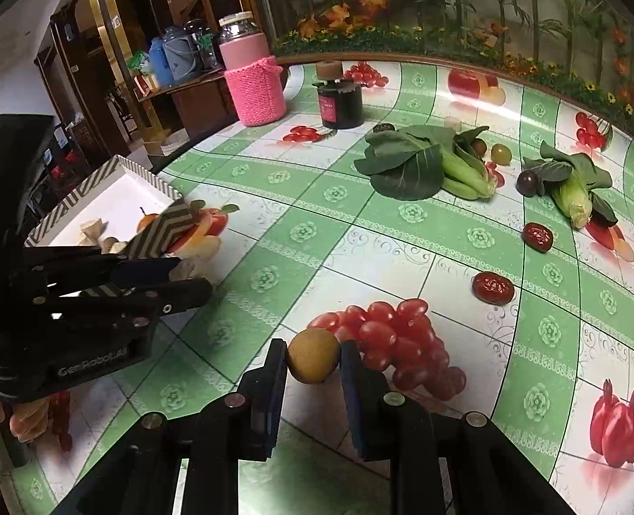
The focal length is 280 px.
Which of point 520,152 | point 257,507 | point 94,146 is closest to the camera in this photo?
point 257,507

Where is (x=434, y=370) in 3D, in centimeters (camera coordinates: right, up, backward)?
(6.3, -5.9, -13.0)

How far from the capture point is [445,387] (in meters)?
0.122

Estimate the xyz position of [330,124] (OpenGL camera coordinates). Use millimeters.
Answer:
(18, 174, -332)

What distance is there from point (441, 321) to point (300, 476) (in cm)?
11.5

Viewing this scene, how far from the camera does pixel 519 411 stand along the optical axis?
10.3cm

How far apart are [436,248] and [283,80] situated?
1.539 feet

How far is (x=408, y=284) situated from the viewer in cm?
16.8

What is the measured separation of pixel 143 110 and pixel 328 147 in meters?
2.122

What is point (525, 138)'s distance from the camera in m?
0.278

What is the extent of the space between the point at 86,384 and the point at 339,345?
0.658 ft

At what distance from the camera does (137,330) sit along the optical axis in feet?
0.306

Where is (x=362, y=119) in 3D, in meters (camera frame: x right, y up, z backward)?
(0.061, 0.185, -0.333)

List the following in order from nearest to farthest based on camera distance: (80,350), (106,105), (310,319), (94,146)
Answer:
(80,350) → (310,319) → (106,105) → (94,146)

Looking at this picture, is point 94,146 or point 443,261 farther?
point 94,146

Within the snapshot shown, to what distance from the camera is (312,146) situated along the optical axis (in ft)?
1.003

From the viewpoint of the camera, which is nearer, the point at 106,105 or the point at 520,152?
the point at 520,152

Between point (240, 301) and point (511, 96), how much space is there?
17.07 inches

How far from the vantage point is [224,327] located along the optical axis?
0.546ft

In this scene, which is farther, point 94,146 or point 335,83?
point 94,146

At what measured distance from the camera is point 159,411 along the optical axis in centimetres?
13.0

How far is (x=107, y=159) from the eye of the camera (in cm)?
271.3

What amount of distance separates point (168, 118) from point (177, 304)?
2.119 meters
